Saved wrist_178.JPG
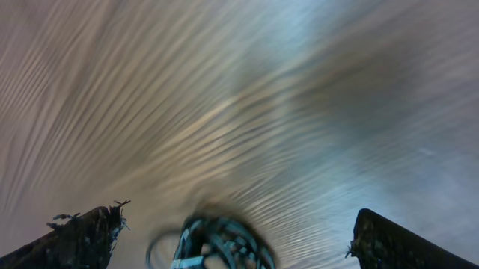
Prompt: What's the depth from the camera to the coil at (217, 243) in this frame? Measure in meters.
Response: The coil at (217, 243) sits about 0.229 meters away.

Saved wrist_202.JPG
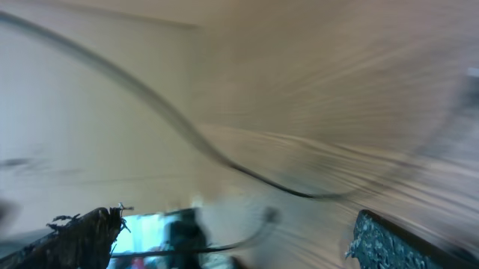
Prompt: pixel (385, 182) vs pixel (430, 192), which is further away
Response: Pixel (385, 182), by depth.

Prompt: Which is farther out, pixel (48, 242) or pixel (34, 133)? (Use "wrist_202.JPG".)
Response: The more distant is pixel (34, 133).

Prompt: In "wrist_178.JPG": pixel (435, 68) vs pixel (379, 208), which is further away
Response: My answer is pixel (379, 208).

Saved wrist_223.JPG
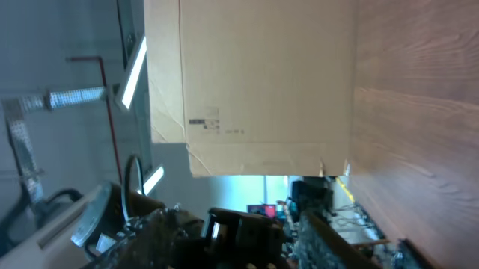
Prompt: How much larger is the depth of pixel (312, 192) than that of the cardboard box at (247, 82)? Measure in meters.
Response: Something like 2.457 meters.

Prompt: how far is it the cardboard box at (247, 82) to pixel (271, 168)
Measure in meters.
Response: 0.347 meters

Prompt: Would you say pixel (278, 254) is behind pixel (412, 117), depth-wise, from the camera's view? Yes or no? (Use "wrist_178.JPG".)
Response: yes

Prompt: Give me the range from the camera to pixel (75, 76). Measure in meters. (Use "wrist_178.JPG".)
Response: About 0.233 meters from the camera.

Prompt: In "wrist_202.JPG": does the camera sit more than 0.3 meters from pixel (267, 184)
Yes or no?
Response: yes

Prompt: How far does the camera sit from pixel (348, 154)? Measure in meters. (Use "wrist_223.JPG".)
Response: Approximately 0.929 meters.

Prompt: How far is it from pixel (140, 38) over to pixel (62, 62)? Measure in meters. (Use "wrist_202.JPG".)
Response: Around 0.268 meters.

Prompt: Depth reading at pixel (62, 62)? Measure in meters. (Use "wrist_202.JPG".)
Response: I'd estimate 0.792 meters.

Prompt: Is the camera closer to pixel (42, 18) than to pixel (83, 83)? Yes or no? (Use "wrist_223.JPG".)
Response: yes

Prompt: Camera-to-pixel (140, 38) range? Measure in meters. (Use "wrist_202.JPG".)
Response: I'd say 0.894 meters.

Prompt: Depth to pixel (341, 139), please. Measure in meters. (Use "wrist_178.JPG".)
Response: 0.175 meters or so.

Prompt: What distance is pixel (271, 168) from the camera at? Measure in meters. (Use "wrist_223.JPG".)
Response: Pixel (271, 168) sits about 0.958 meters away.

